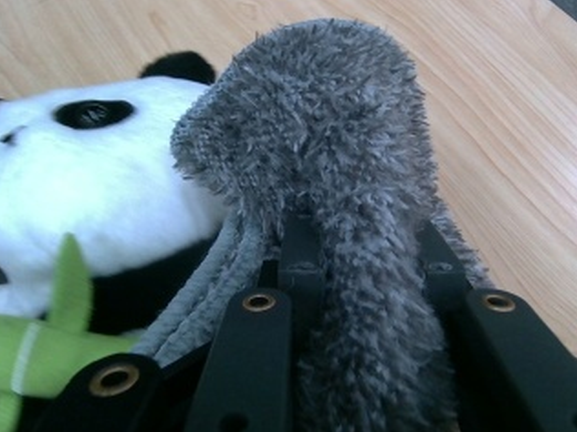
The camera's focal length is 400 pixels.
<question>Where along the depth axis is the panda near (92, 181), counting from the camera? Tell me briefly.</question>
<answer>Roughly 13.2 cm from the viewpoint.</answer>
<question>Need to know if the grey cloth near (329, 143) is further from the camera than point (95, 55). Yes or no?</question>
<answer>No.</answer>
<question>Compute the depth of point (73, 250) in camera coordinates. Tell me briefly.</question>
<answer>About 12.8 cm from the camera.</answer>
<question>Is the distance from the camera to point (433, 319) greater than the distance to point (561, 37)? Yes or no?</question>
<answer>No.</answer>
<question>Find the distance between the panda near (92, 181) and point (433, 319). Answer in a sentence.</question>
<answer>It comes to 11.2 cm.</answer>
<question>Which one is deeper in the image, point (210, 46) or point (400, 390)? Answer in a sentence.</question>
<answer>Point (210, 46) is the more distant one.</answer>
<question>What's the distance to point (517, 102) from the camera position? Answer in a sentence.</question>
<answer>Its depth is about 25.4 cm.</answer>
